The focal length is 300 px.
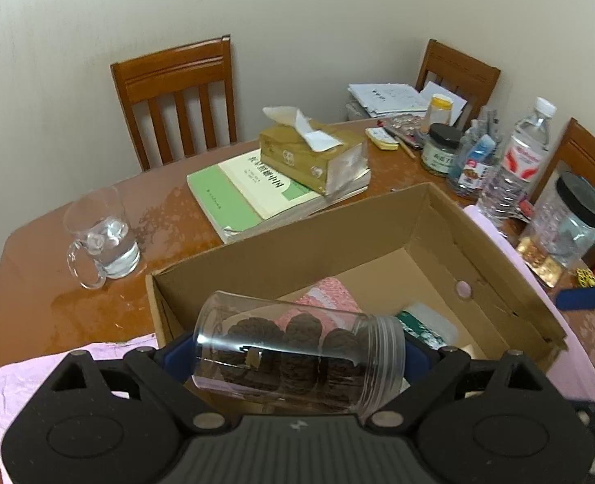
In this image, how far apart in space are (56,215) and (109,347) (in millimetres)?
321

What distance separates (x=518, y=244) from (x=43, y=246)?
0.756 meters

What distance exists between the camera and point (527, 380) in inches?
2.65

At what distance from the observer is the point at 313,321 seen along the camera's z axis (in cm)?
12.3

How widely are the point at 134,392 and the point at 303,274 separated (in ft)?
0.779

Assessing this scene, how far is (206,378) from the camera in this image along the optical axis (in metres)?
0.114

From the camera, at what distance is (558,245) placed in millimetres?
313

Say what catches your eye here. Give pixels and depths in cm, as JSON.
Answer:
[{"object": "tissue box", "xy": [309, 156], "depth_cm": 37.6}, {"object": "open cardboard box", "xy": [383, 225], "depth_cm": 31.4}]

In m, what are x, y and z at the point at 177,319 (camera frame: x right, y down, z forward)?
(-0.111, 0.071, 0.259)

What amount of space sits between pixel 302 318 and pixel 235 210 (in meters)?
0.288

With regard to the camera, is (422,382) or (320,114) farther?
(320,114)

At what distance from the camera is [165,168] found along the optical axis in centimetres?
49.7

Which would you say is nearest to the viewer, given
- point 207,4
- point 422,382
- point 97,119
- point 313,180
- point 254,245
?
point 422,382

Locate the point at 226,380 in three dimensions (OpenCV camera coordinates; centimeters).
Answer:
(-2.9, 5.7, 11.4)

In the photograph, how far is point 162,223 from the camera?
0.405 m

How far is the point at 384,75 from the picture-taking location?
3.835 feet

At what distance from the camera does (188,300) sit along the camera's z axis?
9.96 inches

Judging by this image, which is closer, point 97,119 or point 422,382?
point 422,382
